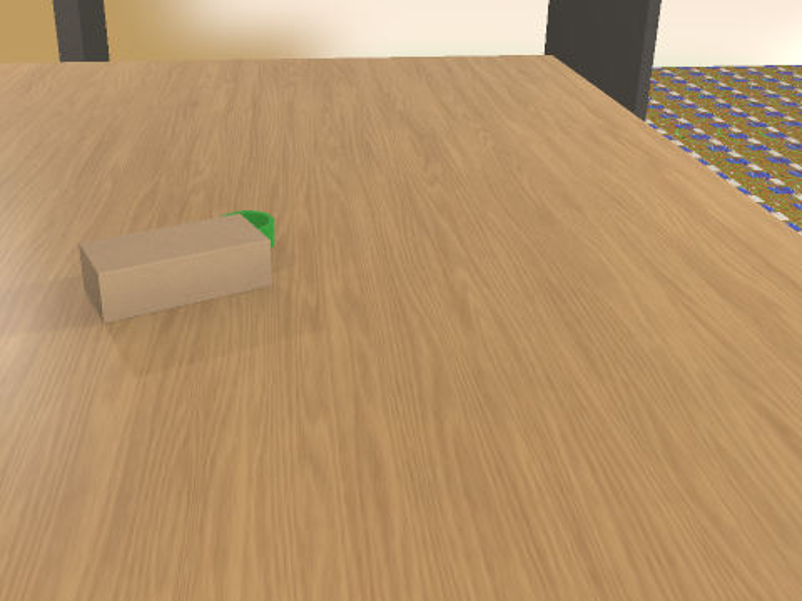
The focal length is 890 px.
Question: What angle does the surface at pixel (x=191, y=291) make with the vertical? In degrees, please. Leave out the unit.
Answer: 0

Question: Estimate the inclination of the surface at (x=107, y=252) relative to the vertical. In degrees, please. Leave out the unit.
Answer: 90

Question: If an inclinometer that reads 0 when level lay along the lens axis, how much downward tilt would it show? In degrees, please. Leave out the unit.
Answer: 27

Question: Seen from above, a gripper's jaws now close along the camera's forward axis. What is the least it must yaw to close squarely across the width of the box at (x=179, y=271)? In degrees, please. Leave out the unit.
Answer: 31

